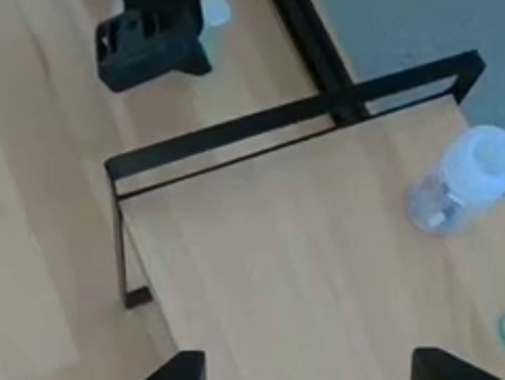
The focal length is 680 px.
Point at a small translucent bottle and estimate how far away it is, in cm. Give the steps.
Location: (478, 171)
Edge pixels: (444, 158), (487, 206)
Span in pixels = √((487 − 444)² + (206 − 158)²) = 64 px
Physical span ≈ 2.9 cm
Distance = focal length × physical span ÷ span in pixels = 680 × 2.9 ÷ 64 = 30.8 cm
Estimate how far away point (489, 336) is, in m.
0.341
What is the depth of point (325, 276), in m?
0.336
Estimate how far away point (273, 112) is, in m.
0.321
